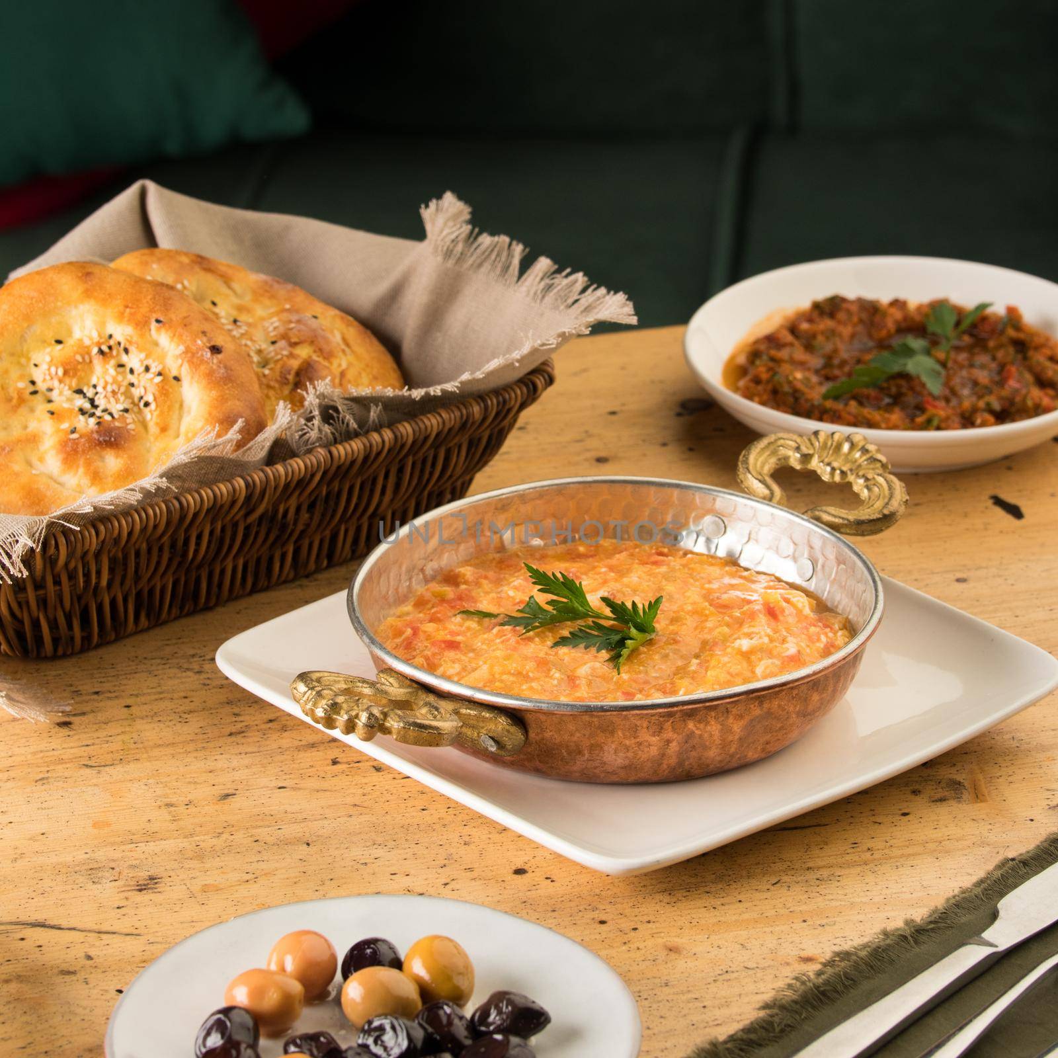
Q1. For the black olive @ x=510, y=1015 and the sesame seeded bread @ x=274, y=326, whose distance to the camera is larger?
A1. the sesame seeded bread

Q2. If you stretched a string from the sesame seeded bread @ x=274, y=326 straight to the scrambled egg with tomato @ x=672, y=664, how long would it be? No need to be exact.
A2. 28 centimeters

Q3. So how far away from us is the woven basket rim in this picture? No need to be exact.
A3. 77 centimeters

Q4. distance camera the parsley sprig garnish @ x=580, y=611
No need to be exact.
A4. 69 centimeters

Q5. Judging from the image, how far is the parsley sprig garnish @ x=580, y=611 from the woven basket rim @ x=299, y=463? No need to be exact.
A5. 14 centimeters

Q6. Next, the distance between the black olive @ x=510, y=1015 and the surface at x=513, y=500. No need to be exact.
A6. 26 centimeters

